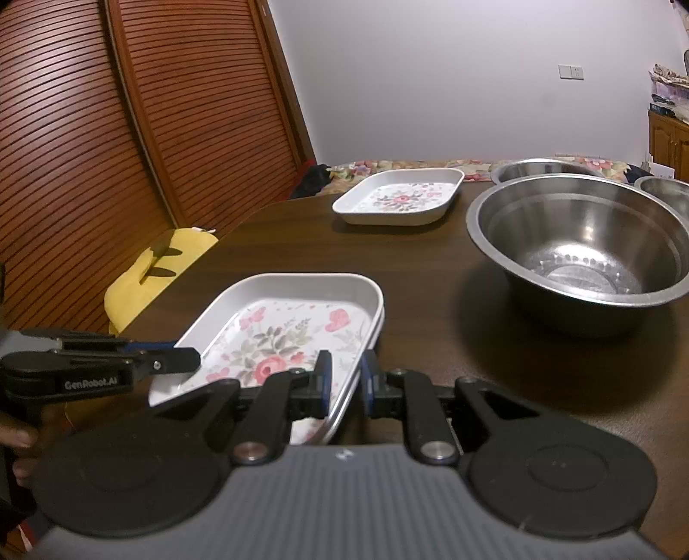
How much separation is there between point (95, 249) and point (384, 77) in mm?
1914

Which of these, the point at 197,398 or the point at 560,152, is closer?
the point at 197,398

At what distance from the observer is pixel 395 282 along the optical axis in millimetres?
250

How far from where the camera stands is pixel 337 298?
0.207m

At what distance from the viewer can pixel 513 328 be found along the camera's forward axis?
17.7 centimetres

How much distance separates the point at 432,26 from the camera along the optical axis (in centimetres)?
142.3

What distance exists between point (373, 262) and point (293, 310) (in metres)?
0.100

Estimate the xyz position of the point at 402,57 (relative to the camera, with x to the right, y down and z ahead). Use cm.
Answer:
(36.0, -144.4, 162.3)

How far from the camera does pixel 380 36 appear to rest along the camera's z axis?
1.580 m

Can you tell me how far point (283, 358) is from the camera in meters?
0.182

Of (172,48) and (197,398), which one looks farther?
(172,48)

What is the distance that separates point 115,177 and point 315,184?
801mm

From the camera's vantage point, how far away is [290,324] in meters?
0.204

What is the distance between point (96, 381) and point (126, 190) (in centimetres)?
80.7

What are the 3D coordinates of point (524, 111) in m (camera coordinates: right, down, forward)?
(1.104, -1.076, 1.534)

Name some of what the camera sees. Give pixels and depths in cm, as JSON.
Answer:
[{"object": "large steel bowl", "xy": [581, 246], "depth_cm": 21.2}]

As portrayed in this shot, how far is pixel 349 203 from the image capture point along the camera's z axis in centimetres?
39.6
